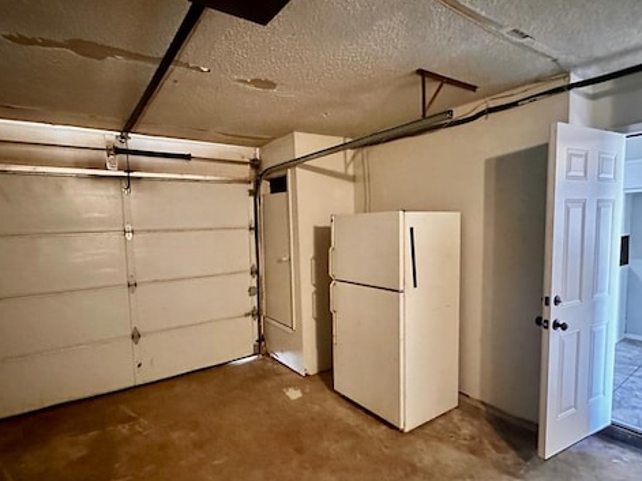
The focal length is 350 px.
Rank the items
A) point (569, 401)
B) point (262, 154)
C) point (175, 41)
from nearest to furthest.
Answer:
point (175, 41) < point (569, 401) < point (262, 154)

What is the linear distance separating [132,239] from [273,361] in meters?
2.06

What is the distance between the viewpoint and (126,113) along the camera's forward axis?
9.18 feet

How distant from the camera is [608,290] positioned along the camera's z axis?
2.57 meters

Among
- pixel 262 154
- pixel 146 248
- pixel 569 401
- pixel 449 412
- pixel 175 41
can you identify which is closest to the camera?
pixel 175 41

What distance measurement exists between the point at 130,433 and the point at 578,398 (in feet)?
10.7

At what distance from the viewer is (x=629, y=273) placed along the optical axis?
15.6 feet

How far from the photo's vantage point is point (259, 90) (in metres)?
2.44

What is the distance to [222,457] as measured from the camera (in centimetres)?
231

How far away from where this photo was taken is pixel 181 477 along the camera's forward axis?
2.11m

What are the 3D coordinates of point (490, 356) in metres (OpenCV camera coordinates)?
(1.35, 0.94, 2.86)

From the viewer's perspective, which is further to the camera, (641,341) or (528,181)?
(641,341)

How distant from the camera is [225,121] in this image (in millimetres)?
3106

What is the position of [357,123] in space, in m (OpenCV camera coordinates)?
(0.33, -1.10, 3.37)

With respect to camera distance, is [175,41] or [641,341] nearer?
[175,41]

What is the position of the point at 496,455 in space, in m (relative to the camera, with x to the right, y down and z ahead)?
(1.15, 1.43, 2.31)

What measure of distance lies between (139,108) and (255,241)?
197 cm

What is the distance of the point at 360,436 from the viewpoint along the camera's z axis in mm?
2522

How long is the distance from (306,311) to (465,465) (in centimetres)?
187

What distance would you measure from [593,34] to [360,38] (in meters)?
1.22

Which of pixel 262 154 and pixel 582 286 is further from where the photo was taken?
pixel 262 154

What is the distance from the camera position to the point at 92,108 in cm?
262

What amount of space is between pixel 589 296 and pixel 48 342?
4.30 metres
